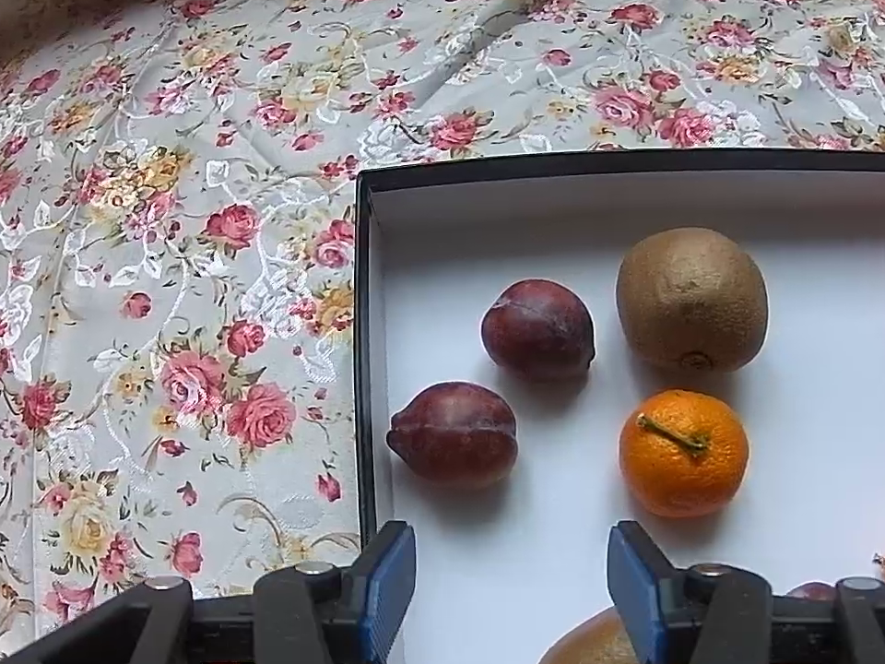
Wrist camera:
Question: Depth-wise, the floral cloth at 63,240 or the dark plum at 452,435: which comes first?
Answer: The dark plum is closest.

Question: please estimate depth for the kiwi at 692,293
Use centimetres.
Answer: Looks like 21.7 centimetres.

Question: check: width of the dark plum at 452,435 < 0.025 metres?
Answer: no

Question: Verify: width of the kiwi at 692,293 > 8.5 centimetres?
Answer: no

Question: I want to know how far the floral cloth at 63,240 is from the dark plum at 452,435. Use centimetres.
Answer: It comes to 22.6 centimetres.

